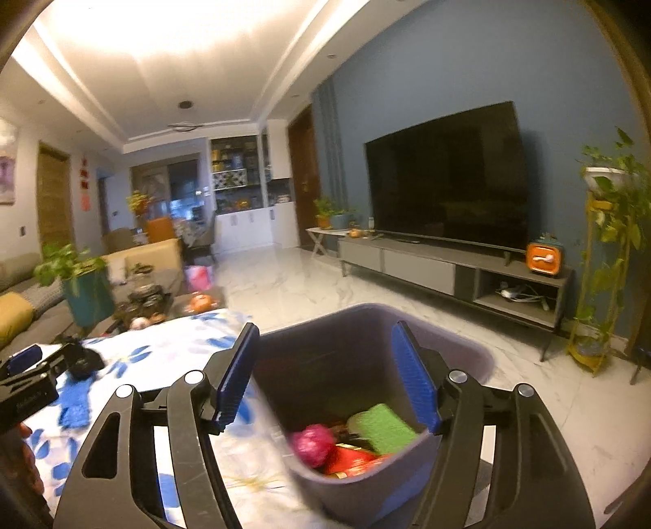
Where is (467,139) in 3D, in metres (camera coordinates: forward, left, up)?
(1.194, -0.856, 0.767)

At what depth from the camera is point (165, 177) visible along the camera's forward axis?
4.063 m

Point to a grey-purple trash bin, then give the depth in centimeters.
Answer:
(464, 358), 24.9 centimeters

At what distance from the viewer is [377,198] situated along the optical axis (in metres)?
2.134

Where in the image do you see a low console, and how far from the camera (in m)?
(448, 269), 1.317 m

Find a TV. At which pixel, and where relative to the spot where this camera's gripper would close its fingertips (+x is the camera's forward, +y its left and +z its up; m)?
[448,179], offset (1.303, -0.803, 0.607)

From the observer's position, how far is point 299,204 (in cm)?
434.5

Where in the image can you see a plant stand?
[587,361]

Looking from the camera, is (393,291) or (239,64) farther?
(239,64)

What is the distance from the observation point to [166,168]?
13.209 feet

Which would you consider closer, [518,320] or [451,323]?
[518,320]

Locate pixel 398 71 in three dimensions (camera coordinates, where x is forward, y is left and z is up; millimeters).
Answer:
(1626, -636, 1695)

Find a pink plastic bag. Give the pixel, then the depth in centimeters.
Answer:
(312, 444), 25.9 centimeters

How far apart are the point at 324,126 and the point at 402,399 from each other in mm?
3350

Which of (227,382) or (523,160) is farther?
(523,160)

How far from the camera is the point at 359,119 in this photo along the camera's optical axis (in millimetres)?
2304

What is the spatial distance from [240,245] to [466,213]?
170.63 inches

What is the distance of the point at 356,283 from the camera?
2.264 m

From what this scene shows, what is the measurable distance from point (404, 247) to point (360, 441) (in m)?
1.595

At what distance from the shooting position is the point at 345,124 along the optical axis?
254.4cm

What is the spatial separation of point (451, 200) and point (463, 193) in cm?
11.2

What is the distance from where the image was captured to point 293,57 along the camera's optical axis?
2251mm
